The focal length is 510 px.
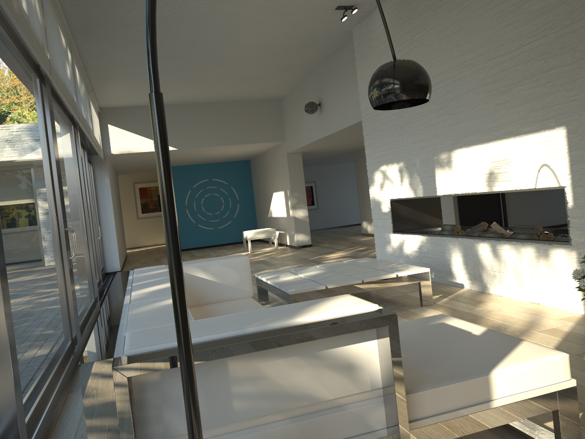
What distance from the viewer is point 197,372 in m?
1.36

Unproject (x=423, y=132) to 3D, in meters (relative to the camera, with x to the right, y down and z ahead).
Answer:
(1.32, -0.81, 5.10)

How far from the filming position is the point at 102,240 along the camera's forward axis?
30.4 ft

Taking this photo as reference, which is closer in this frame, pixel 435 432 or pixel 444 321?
pixel 435 432

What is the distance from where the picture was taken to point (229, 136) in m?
9.95

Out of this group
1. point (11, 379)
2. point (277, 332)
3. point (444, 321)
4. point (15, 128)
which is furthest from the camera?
point (15, 128)

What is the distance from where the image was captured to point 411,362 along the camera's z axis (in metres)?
1.81

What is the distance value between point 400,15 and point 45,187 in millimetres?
3845

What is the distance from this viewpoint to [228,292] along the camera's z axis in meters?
3.39

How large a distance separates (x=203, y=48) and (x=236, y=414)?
582 centimetres

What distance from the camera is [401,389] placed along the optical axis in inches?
56.9

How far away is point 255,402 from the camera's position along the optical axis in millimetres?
1409

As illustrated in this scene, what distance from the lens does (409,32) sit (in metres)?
5.14

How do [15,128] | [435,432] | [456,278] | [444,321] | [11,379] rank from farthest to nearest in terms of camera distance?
[456,278], [15,128], [444,321], [11,379], [435,432]

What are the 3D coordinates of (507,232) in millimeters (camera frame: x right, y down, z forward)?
(1952, 176, 4609)

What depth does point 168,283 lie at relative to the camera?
250cm

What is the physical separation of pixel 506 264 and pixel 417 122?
1754mm

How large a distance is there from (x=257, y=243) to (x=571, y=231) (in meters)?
9.97

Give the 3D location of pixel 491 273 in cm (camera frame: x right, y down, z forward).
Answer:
(171, 52, 435)

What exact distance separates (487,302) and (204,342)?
10.9ft

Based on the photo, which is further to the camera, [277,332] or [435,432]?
[435,432]

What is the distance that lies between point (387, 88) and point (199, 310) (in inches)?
71.7
